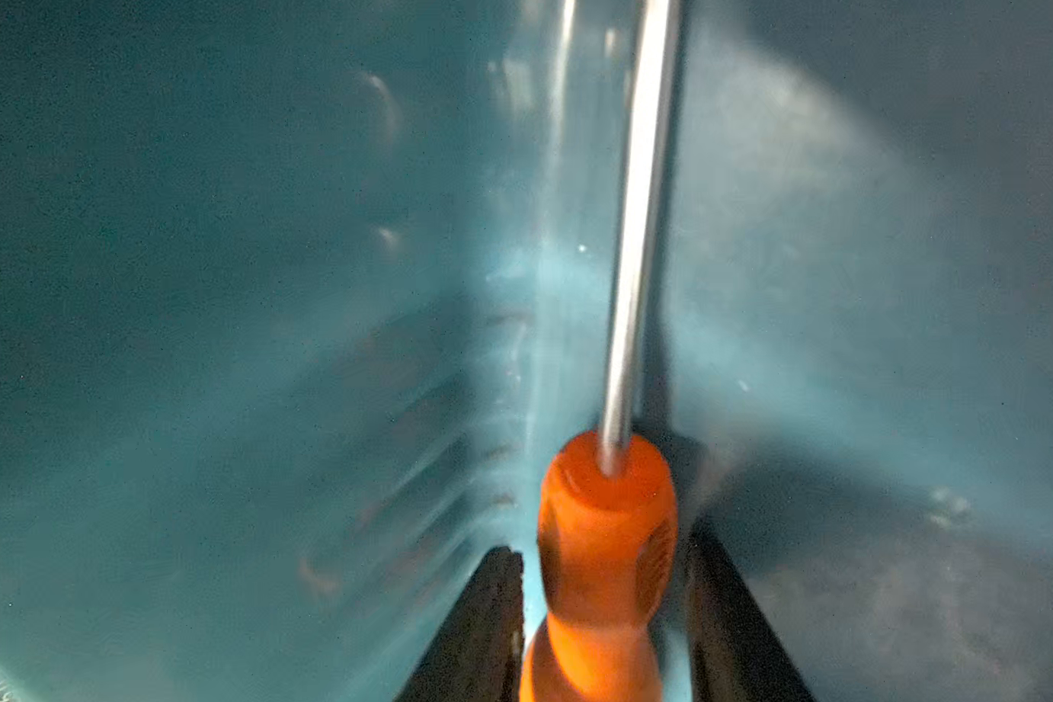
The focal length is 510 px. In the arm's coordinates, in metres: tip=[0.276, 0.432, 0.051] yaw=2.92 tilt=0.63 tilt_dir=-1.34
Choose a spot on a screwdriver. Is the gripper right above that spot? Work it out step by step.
Screwdriver: pixel (627, 293)
Spot straight below the gripper: (603, 587)
Gap right in the image ~ 0.010 m
Gap up in the image ~ 0.048 m
Image right, in the arm's axes = (cos(yaw), sin(yaw)) = (cos(2.92), sin(2.92)) = (-0.976, 0.220)
Image up, in the arm's axes = (-sin(yaw), cos(yaw)) = (-0.220, -0.976)
Move = gap right * image right + gap up * image up = 0.010 * (-0.976, 0.220) + 0.048 * (-0.220, -0.976) = (-0.020, -0.045) m
Target = tip + move = (0.276, 0.432) + (-0.020, -0.045) = (0.256, 0.387) m
Length of the move = sqrt((-0.020)**2 + (-0.045)**2) = 0.049 m
Lined up (within 0.02 m)? 0.049 >= 0.02, so no
